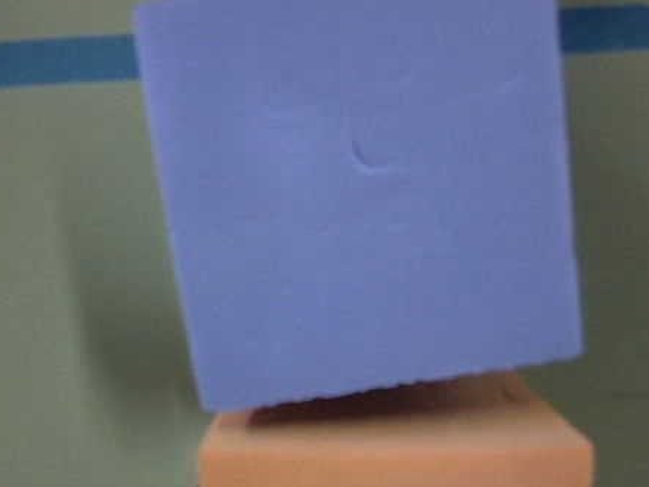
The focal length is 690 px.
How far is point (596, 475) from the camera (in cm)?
17.2
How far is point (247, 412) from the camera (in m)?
0.115
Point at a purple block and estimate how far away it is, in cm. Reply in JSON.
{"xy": [357, 125], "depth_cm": 9.5}
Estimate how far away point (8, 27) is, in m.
0.154
